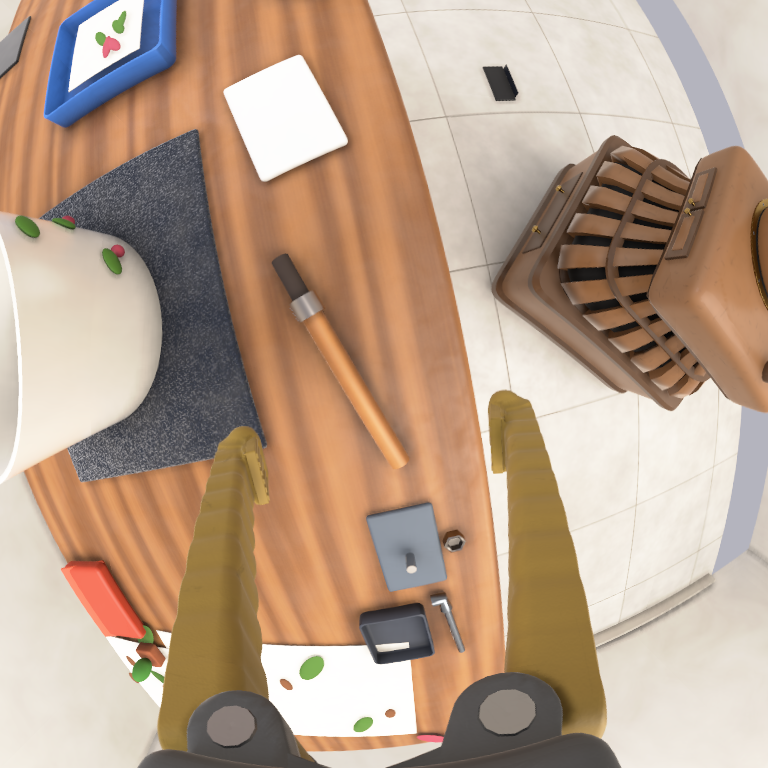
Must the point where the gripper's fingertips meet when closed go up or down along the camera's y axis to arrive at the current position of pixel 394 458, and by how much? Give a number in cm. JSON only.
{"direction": "down", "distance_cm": 3.4}

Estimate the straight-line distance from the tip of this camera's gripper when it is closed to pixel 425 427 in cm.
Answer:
13.4

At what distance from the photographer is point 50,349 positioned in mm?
174

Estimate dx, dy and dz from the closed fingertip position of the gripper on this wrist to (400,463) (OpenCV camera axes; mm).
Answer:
(21, 39, 111)

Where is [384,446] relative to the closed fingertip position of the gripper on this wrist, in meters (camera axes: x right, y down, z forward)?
(0.006, 0.022, 0.108)

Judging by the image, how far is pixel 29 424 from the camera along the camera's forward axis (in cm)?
16.4

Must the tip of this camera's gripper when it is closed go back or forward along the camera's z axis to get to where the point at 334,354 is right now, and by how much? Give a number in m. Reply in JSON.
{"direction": "forward", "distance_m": 0.088}

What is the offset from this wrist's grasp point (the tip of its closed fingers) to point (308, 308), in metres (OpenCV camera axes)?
(-0.058, -0.098, 0.076)

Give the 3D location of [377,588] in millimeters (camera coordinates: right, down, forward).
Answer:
(-8, 239, 394)

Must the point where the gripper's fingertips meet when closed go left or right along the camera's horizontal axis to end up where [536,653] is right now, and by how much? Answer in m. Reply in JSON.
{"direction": "right", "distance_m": 0.034}

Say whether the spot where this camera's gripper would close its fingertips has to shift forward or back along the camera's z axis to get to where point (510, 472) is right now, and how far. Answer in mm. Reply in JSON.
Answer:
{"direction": "back", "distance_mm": 94}

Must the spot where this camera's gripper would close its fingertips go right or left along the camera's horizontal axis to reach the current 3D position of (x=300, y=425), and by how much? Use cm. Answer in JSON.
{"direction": "left", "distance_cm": 7.5}

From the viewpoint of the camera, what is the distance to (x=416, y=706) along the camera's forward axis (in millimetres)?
451

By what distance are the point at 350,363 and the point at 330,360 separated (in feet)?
0.058

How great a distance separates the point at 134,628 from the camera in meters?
0.384

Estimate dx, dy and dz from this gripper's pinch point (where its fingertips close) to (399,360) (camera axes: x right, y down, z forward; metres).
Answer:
(0.020, -0.056, 0.113)

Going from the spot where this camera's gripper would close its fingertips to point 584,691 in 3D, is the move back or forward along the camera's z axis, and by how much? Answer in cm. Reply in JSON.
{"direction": "back", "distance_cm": 18.9}

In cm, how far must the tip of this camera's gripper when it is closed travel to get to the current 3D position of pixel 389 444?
11.0

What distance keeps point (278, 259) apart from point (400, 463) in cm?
21.4
